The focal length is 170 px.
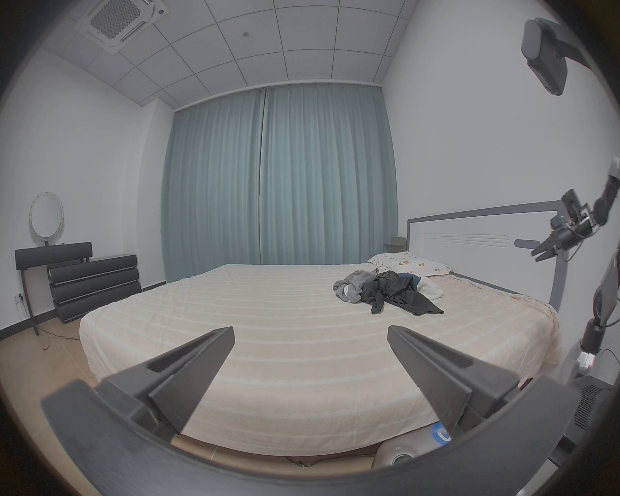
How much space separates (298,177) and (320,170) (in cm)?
28.4

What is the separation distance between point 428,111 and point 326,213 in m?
1.488

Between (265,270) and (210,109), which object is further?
(210,109)

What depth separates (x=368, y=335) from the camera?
1.520 ft

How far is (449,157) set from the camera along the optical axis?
0.939 meters

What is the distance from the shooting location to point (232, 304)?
2.305 ft

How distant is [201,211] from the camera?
1973 mm

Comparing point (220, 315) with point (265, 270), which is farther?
point (265, 270)

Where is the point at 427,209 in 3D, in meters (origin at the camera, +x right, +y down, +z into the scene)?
(1.070, -0.348, 1.313)

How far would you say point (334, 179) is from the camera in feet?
6.225

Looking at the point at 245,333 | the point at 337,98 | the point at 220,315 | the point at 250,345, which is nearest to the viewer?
the point at 250,345

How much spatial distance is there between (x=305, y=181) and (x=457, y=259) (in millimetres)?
1689

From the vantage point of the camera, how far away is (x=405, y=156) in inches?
62.48

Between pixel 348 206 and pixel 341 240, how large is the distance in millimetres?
410

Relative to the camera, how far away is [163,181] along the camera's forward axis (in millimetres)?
1966

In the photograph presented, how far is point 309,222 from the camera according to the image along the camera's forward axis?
6.376 ft

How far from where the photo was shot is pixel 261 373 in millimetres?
320

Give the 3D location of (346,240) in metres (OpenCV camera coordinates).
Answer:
(0.444, -0.082, 1.953)

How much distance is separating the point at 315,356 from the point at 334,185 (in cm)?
184.5

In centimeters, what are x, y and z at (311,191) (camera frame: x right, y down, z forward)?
(2.8, -65.5, 191.5)

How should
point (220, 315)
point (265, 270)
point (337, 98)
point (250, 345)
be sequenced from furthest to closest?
point (337, 98), point (265, 270), point (220, 315), point (250, 345)

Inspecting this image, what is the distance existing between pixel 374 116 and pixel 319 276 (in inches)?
87.60

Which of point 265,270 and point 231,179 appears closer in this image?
point 265,270
